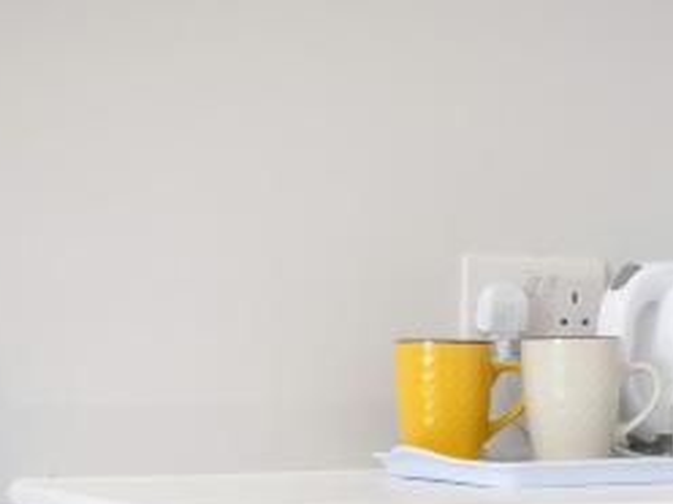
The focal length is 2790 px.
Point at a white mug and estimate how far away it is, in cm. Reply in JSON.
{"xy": [579, 396], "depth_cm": 240.9}
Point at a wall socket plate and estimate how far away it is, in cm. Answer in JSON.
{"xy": [541, 285], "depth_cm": 263.5}
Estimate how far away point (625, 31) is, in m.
2.680
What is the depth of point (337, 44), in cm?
251.4
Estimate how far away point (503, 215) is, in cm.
262.7
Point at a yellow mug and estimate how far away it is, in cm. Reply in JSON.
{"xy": [449, 394], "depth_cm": 243.9}
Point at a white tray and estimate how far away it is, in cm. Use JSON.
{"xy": [606, 467], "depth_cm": 234.4}
